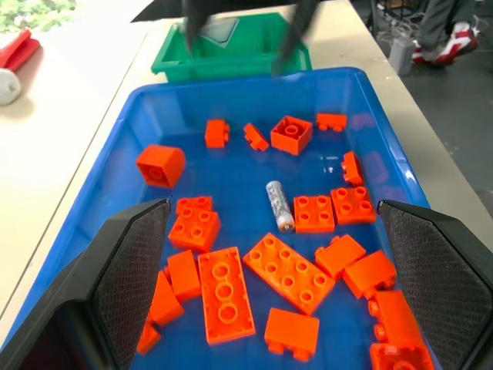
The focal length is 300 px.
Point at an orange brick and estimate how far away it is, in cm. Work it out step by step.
Pixel: (228, 315)
Edges: (213, 252), (232, 339)
Span in pixels = √((232 - 213)² + (339 - 252)²) = 89 px
Physical span ≈ 6.0 cm
Depth = focal length · physical span / span in pixels = 300 · 6.0 / 89 = 20.2 cm
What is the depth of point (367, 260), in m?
0.195
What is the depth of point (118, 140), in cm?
25.4
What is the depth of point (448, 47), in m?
1.416
